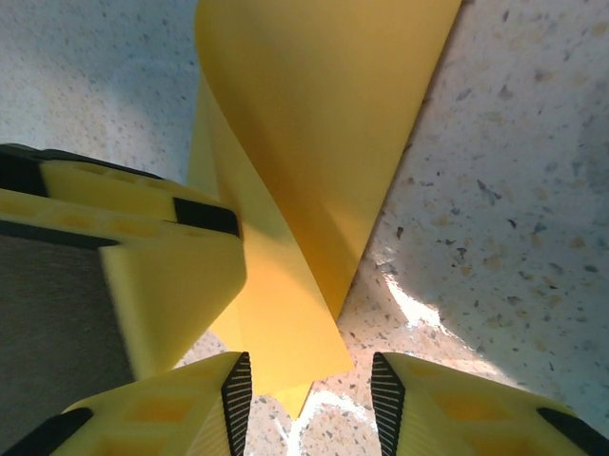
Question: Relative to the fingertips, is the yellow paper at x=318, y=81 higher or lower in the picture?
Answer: higher

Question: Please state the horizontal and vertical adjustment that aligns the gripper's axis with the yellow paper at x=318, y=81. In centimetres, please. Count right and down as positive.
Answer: [+0.2, -6.3]

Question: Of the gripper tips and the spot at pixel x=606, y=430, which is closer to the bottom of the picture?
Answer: the spot at pixel x=606, y=430

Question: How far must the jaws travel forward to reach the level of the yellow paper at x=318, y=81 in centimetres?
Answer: 5.3

